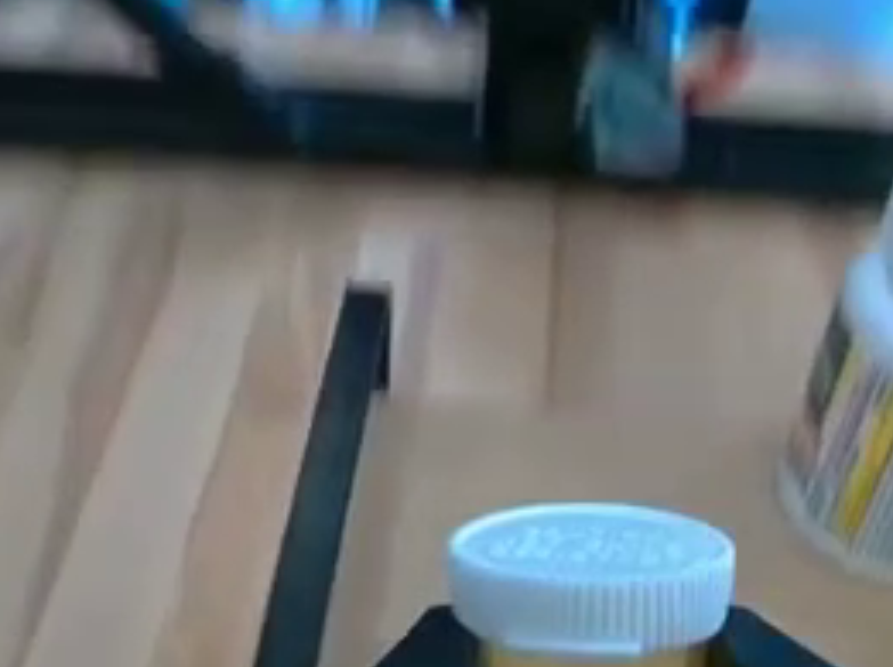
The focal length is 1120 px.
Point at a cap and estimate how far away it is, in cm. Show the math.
Position in the image: (579, 576)
Opposite edges: (449, 581), (730, 581)
Size in pixels = 730 - 449 = 281 px
Actual size ≈ 2.5 cm
Depth = focal length × actual size / size in pixels = 1120 × 2.5 / 281 = 10.0 cm
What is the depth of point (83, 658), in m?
0.394
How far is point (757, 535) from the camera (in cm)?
25.9
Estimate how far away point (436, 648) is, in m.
0.093
